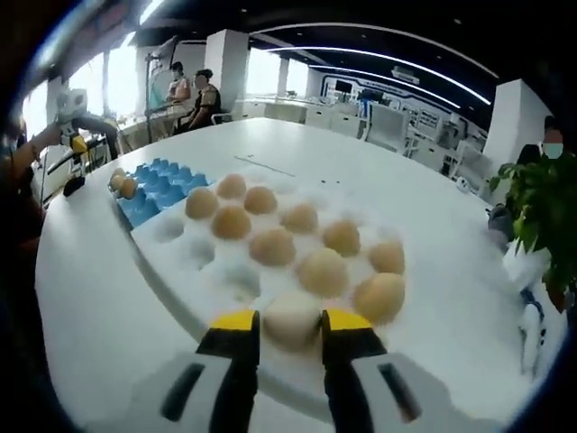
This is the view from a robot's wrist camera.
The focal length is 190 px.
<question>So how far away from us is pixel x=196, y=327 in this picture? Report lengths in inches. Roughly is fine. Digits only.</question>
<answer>5</answer>
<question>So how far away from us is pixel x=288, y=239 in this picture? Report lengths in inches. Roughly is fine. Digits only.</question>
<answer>7</answer>
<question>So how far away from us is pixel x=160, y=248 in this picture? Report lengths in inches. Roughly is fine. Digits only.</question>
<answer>6</answer>
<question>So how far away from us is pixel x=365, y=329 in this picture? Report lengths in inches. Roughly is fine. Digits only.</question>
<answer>3</answer>
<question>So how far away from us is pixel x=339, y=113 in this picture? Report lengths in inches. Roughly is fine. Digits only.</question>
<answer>84</answer>
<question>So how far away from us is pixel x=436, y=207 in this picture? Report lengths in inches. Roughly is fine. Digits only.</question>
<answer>14</answer>
